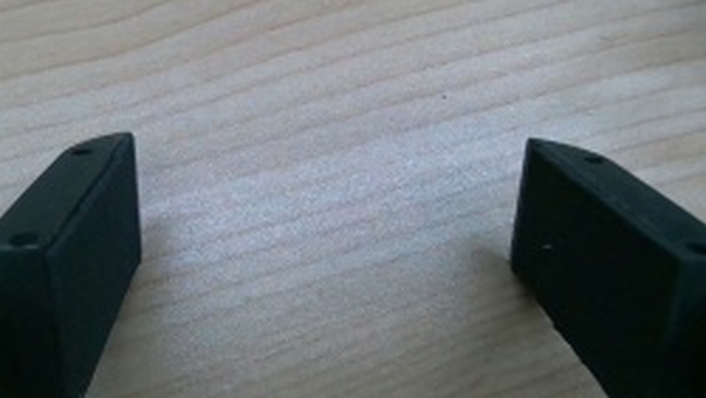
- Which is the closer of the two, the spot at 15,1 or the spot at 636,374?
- the spot at 636,374
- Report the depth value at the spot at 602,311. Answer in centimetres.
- around 8.1 centimetres
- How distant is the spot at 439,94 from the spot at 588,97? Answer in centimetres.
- around 3.2 centimetres
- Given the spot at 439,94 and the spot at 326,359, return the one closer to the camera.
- the spot at 326,359
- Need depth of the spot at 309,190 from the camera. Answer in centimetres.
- around 11.6 centimetres
